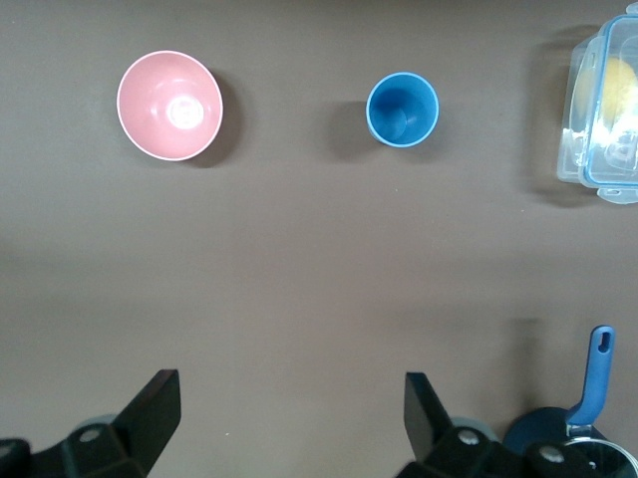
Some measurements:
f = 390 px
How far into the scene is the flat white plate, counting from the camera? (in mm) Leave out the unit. Flat white plate not found
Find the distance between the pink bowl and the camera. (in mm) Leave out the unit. 530
